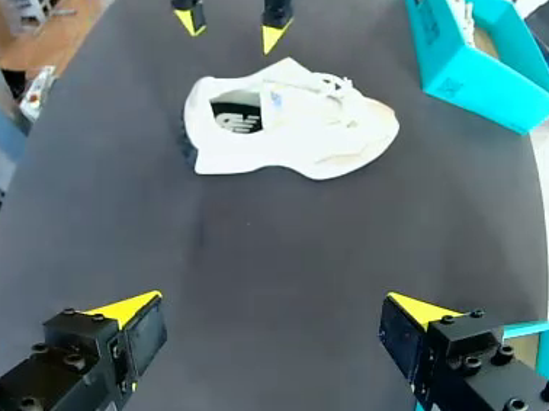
measured depth of the teal box @ x=480, y=34 = 62.0 centimetres
the shoe @ x=291, y=128 z-depth = 31.7 centimetres
breadth of the shoe @ x=291, y=128 = 13.5 centimetres
